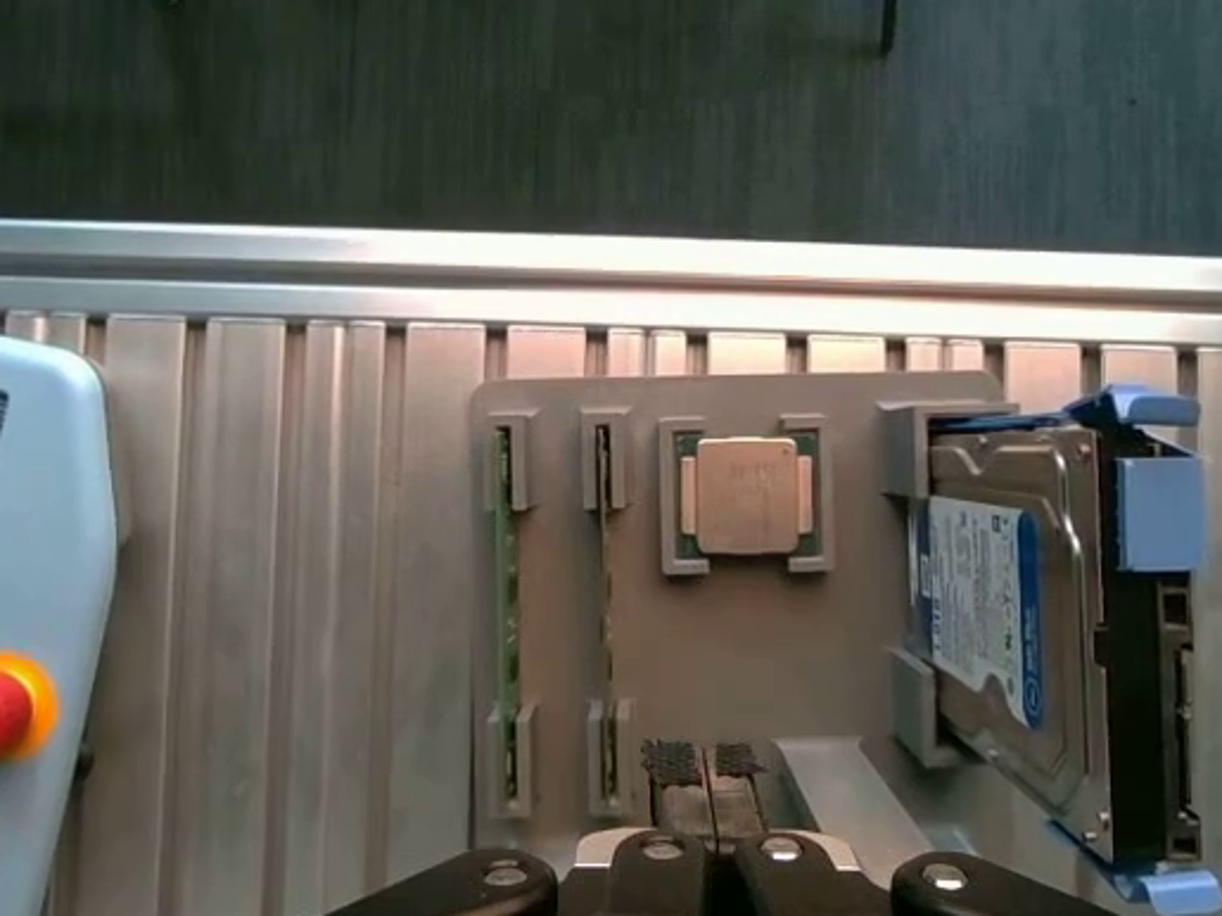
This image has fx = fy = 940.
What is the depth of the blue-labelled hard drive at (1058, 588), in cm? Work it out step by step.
Actual size ≈ 10.5 cm
Endpoints: (1055, 819), (1061, 410)
Apparent size = √((1061 − 1055)² + (819 − 410)²) = 409 px
Distance = focal length × actual size ÷ apparent size = 940 × 10.5 ÷ 409 = 24.1 cm
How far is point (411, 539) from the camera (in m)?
0.368
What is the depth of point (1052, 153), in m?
1.257
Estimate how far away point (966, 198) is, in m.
1.248
